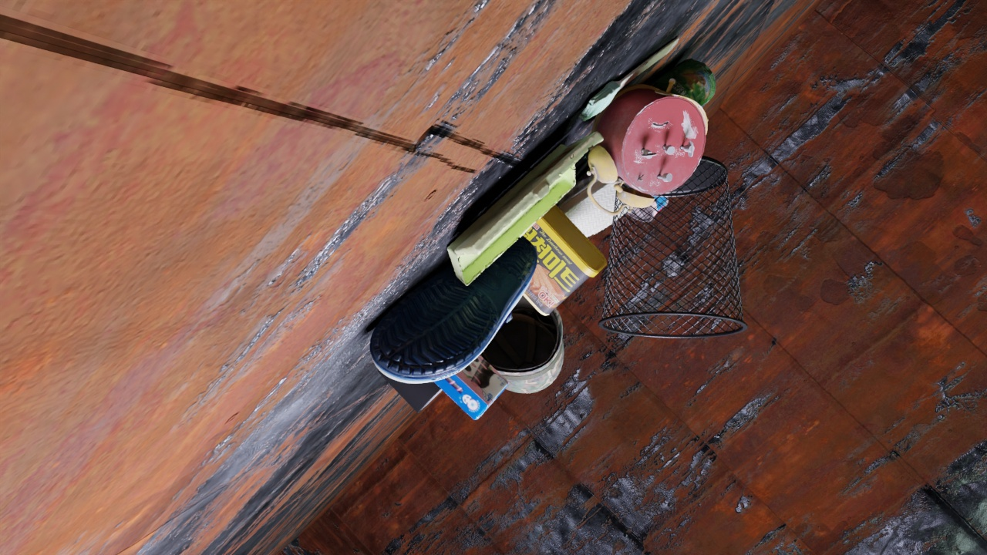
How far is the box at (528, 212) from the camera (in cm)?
76.1
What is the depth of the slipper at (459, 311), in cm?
82.5
